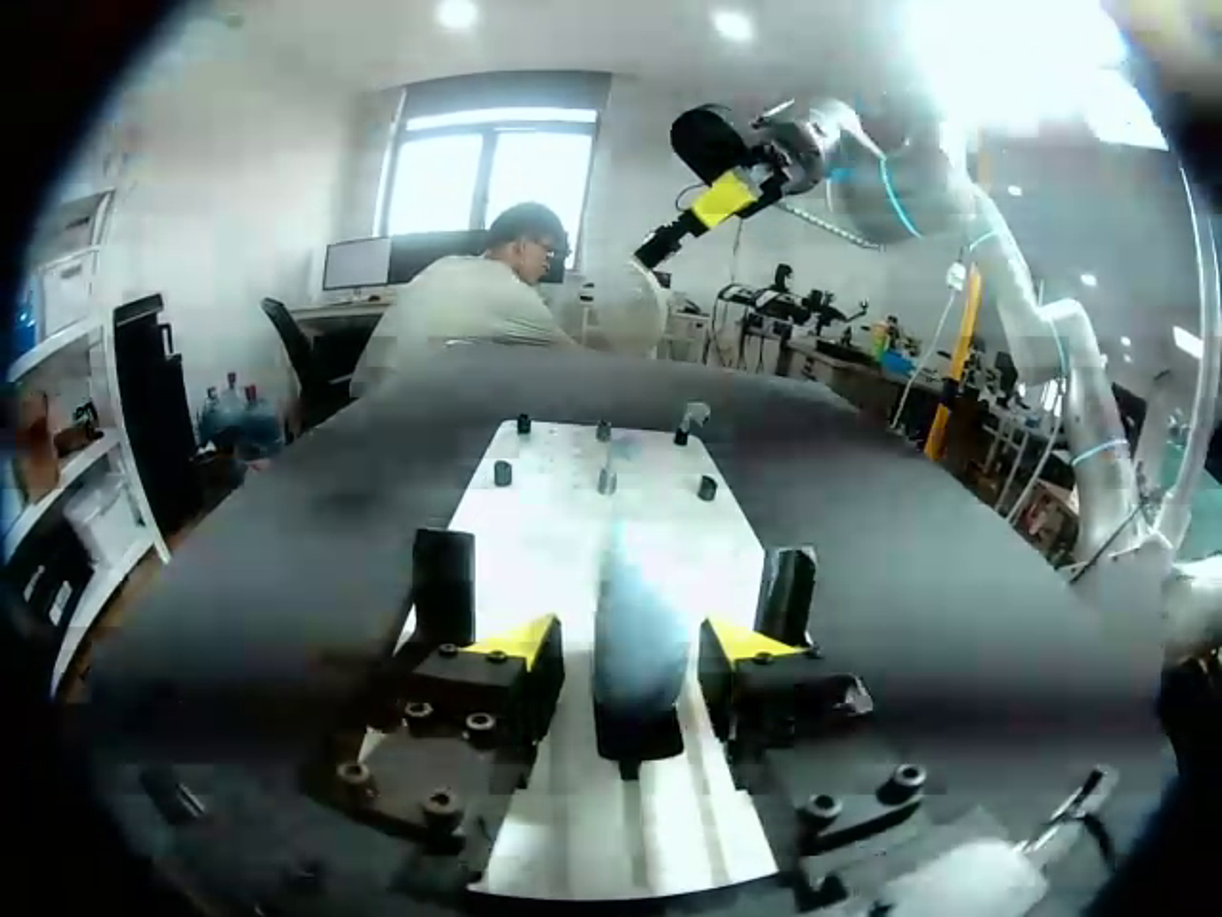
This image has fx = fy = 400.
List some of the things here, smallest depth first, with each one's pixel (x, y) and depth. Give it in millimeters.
1. computer monitor: [359, 262], 1863 mm
2. computer monitor: [409, 255], 1913 mm

